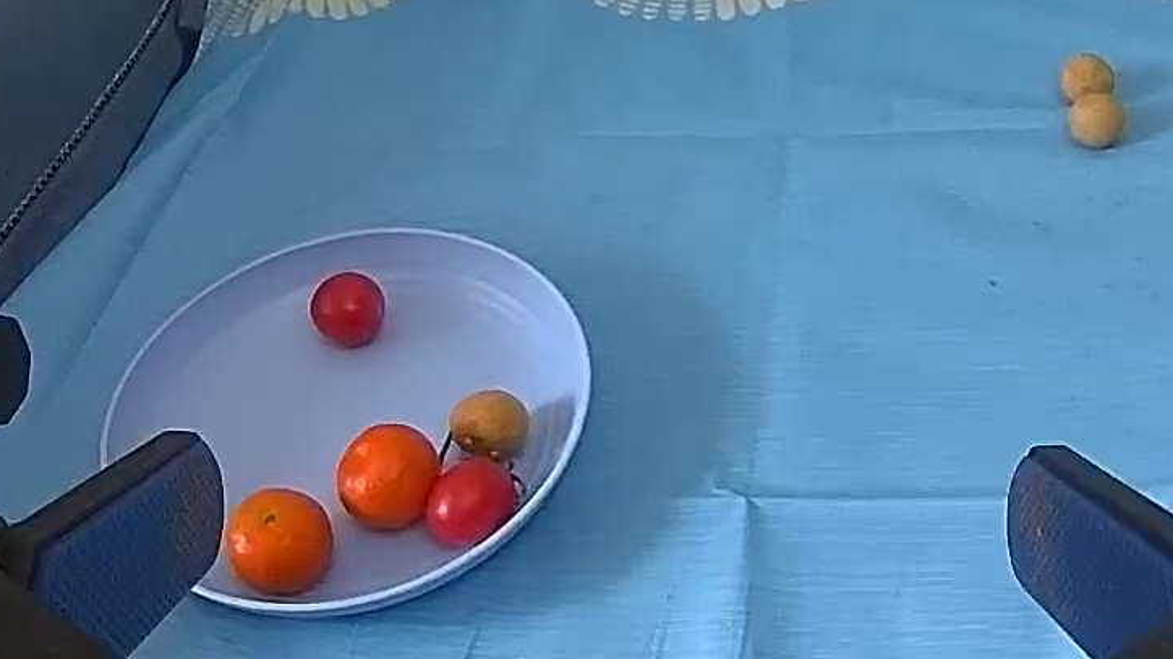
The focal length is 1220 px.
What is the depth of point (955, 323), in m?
0.469
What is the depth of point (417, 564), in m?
0.405
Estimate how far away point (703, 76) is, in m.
0.629
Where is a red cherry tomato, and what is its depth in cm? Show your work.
Pixel: (472, 499)
Opposite edges: (426, 529), (509, 473)
Size in pixels = sqrt((509 - 426)^2 + (529 - 473)^2) = 100 px
Actual size: about 3.5 cm
Distance from the camera = focal length * actual size / size in pixels = 1220 * 3.5 / 100 = 42.7 cm
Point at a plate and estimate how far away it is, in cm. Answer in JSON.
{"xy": [238, 368], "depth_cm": 49.2}
